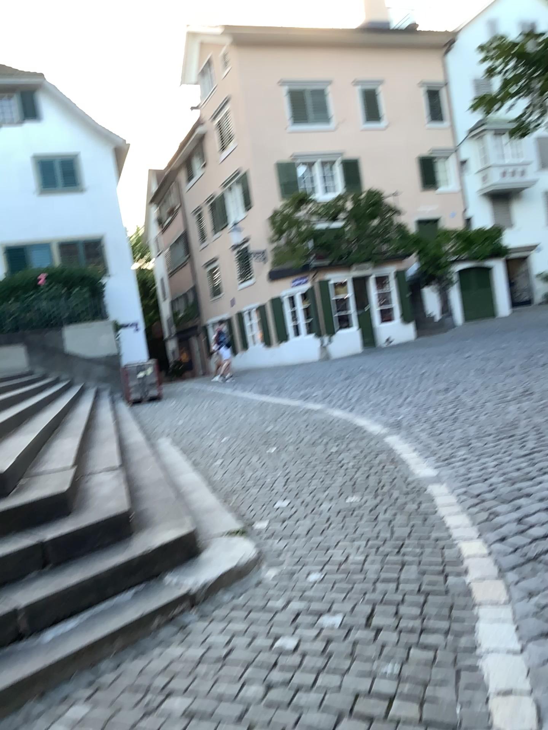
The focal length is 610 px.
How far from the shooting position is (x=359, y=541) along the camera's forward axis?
3498 millimetres

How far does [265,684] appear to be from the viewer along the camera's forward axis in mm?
2209

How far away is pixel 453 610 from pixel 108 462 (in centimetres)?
305

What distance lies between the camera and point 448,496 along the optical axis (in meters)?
4.10

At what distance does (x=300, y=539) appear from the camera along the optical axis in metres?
3.67

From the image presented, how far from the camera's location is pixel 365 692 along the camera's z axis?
2.09 m

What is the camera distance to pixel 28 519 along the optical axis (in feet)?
11.0

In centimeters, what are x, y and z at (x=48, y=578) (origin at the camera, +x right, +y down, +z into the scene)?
(-106, 105, 289)

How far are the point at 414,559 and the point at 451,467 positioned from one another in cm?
168

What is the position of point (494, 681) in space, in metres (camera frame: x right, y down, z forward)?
(0.75, 1.11, 2.08)

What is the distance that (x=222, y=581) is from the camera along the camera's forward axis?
311 cm

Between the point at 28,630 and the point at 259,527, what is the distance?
1635mm

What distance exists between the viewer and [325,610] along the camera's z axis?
2.72 metres

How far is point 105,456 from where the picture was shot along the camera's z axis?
16.3 ft

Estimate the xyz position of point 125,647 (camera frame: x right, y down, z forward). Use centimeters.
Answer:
(-63, 124, 260)

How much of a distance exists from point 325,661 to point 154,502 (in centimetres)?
215
